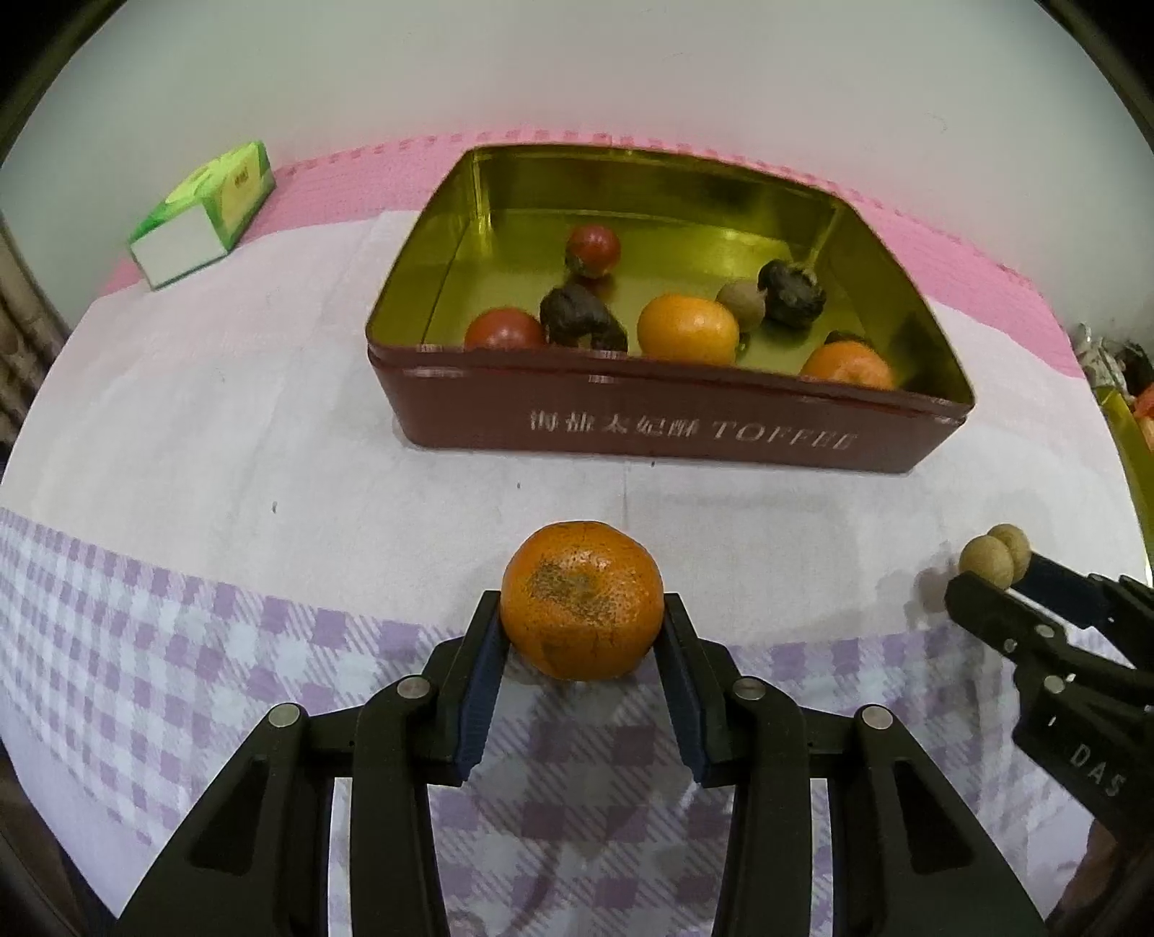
1. Give me the range from the camera to the golden tin tray @ <694, 225>. Answer in a sentence.
The camera sees the golden tin tray @ <694, 225> at a depth of 23.8 cm.
2. Can you tell whether the big mandarin @ <583, 593> is broader than 2 cm?
Yes
3. depth check: the red cherry tomato @ <506, 326> vs the big mandarin @ <583, 593>, which is farther
Answer in a sentence.
Given the red cherry tomato @ <506, 326> and the big mandarin @ <583, 593>, the farther one from the lens is the red cherry tomato.
